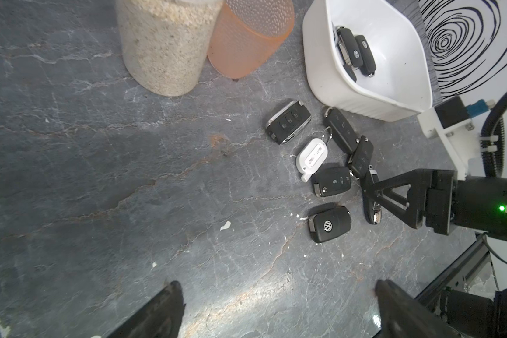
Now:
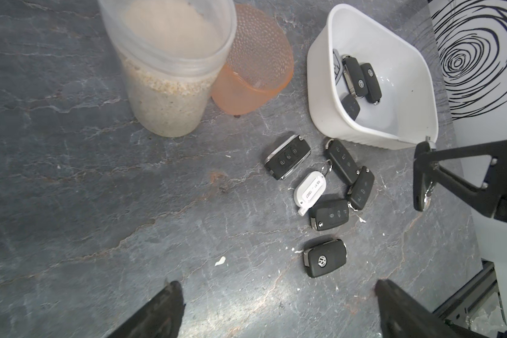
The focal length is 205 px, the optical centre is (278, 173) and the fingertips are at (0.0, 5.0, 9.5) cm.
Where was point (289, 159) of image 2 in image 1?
[290, 123]
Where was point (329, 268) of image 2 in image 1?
[334, 234]
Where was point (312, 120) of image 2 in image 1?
[311, 88]
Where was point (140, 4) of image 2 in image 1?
out of view
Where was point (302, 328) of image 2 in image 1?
[310, 295]
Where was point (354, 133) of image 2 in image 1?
[355, 97]
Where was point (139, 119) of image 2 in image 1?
[134, 72]
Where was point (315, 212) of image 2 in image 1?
[318, 178]
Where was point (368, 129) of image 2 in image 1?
[370, 92]
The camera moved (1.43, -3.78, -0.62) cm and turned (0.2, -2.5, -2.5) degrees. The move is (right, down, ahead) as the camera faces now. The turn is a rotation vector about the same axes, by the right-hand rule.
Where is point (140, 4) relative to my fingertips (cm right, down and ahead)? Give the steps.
Same point in image 1: out of view, so can't triangulate
Depth: about 9.4 cm
Right of the camera: about -6.4 cm
Down from the camera: about -7.3 cm
From the fingertips = (right, down, depth) - fingertips = (-6.4, -7.3, 9.4) - (0.0, 5.0, 9.5) = (-6.4, -12.3, -0.1) cm
Would the fingertips close on that exact spot? no
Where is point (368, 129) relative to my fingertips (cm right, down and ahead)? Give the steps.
Same point in image 1: (370, 92)
Lens distortion: small, but non-square pixels can throw off triangulation
Depth: about 25.6 cm
Right of the camera: about 11.3 cm
Down from the camera: about -5.2 cm
From the fingertips = (right, down, depth) - fingertips = (11.3, -5.2, 25.6) - (0.0, 5.0, 9.5) = (11.3, -10.2, 16.1) cm
Would the fingertips close on that exact spot? no
